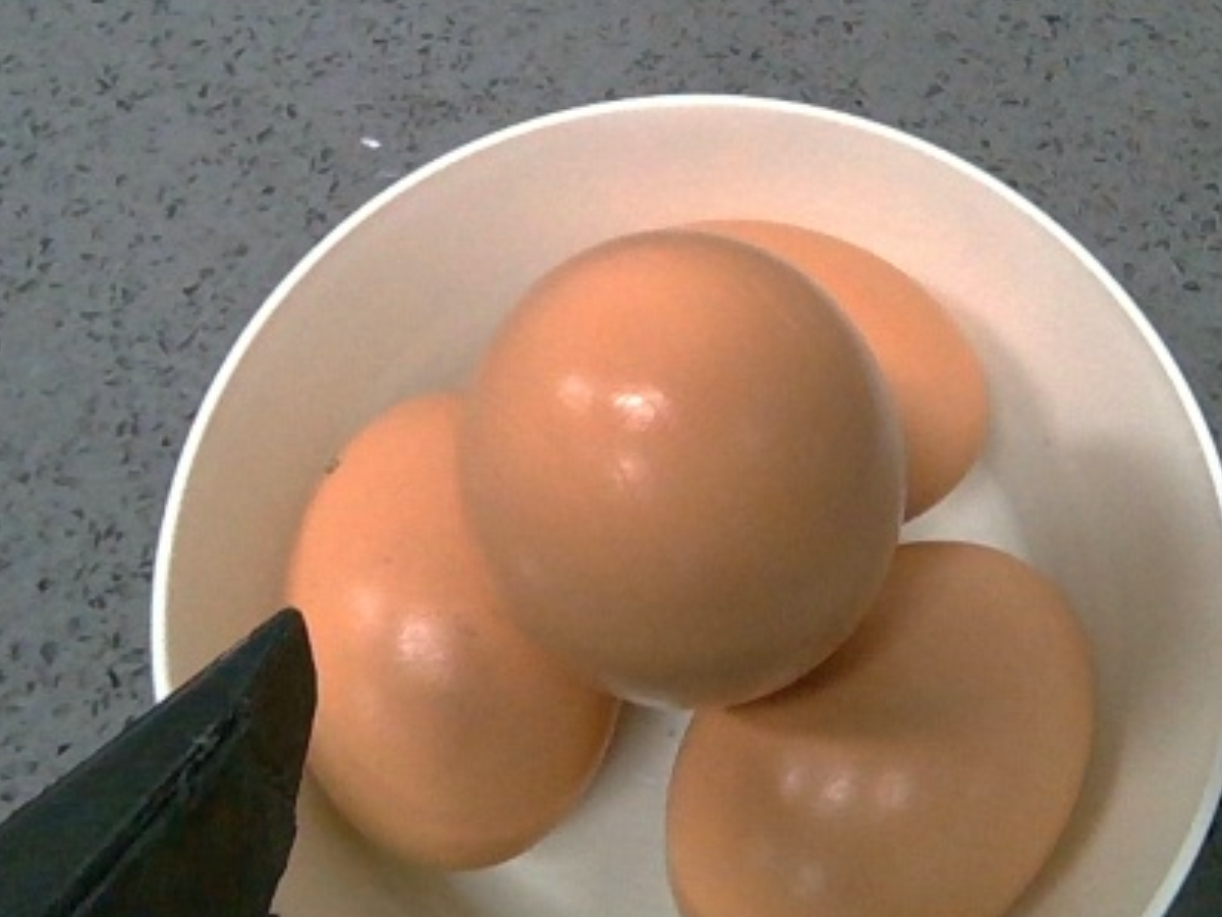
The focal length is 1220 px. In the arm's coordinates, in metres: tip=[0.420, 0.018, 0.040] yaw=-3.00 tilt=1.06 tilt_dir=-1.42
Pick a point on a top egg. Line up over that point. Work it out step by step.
Top egg: at (685, 460)
Going straight down, the gripper lands at: (781, 692)
Error right in the picture ≈ -0.008 m
Error up in the picture ≈ 0.012 m
Picture right, in the arm's axes = (cos(yaw), sin(yaw)) = (cos(-3.00), sin(-3.00)) = (-0.990, -0.141)
Picture up, in the arm's axes = (-sin(yaw), cos(yaw)) = (0.141, -0.990)
Move = error right × picture right + error up × picture up = -0.008 × (-0.990, -0.141) + 0.012 × (0.141, -0.990) = (0.010, -0.011) m
Target = tip + move = (0.420, 0.018) + (0.010, -0.011) = (0.430, 0.007) m
Distance to move = √(0.010² + (-0.011)²) = 0.015 m
Lined up already (within 0.02 m)? 0.015 < 0.02, so yes
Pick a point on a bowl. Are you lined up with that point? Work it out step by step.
Bowl: at (1150, 453)
Going straight down, the gripper lands at: (781, 692)
Error right in the picture ≈ 0.044 m
Error up in the picture ≈ 0.032 m
Picture right, in the arm's axes = (cos(yaw), sin(yaw)) = (cos(-3.00), sin(-3.00)) = (-0.990, -0.141)
Picture up, in the arm's axes = (-sin(yaw), cos(yaw)) = (0.141, -0.990)
Move = error right × picture right + error up × picture up = 0.044 × (-0.990, -0.141) + 0.032 × (0.141, -0.990) = (-0.039, -0.038) m
Target = tip + move = (0.420, 0.018) + (-0.039, -0.038) = (0.381, -0.020) m
Distance to move = √((-0.039)² + (-0.038)²) = 0.054 m
Lined up (within 0.02 m)? 0.054 ≥ 0.02, so no
